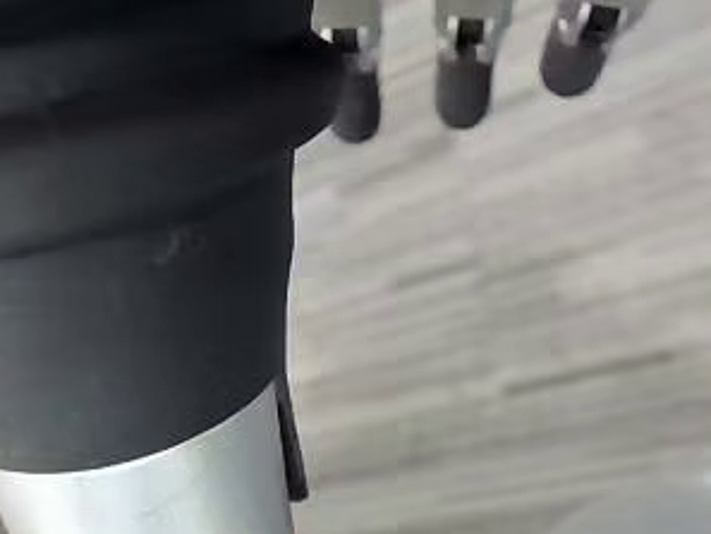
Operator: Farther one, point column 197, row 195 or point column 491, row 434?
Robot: point column 491, row 434
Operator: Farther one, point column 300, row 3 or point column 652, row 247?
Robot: point column 652, row 247
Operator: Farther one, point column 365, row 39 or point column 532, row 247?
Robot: point column 532, row 247
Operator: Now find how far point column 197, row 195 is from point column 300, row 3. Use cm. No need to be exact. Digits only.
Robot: 2
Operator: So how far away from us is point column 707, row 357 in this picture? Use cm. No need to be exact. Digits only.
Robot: 56
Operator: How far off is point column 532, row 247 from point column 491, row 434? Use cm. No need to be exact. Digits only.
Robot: 17
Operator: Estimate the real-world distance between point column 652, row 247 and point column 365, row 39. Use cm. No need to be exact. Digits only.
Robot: 51
